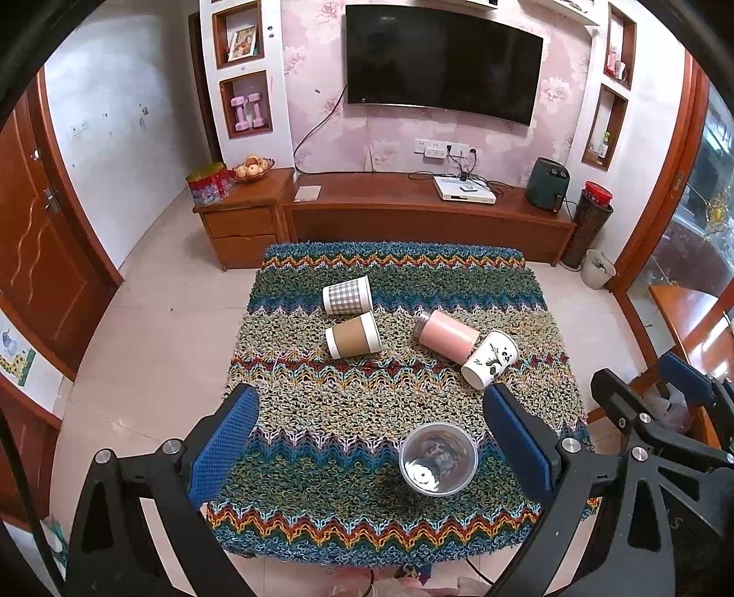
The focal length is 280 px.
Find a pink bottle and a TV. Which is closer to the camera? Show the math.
Pink bottle: pixel (439, 332), depth: about 44.7 cm
TV: pixel (434, 75), depth: about 108.4 cm
Depths: 44.7 < 108.4
Closer to the camera: pink bottle
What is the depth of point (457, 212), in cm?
137.6
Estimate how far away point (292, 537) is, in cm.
28.9
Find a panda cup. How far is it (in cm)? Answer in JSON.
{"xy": [498, 351], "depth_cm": 41.3}
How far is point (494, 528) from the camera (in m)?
0.288
